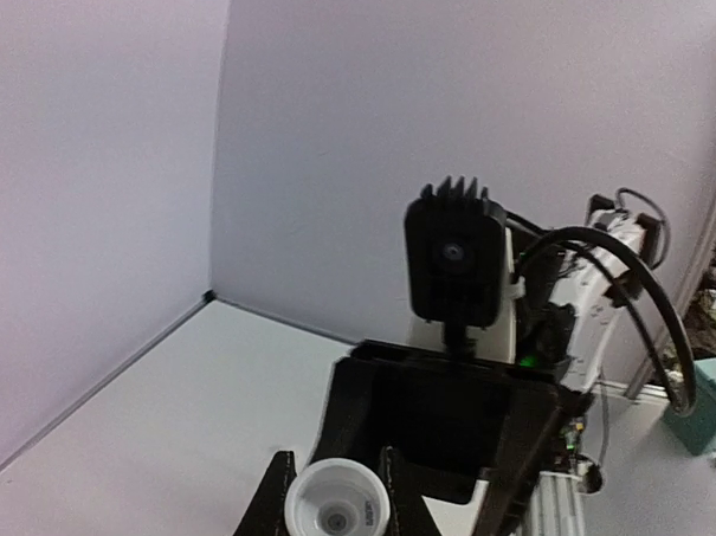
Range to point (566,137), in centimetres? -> 63.2 cm
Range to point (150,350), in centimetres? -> 70.7 cm
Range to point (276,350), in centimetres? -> 79.3 cm
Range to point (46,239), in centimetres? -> 44.7 cm
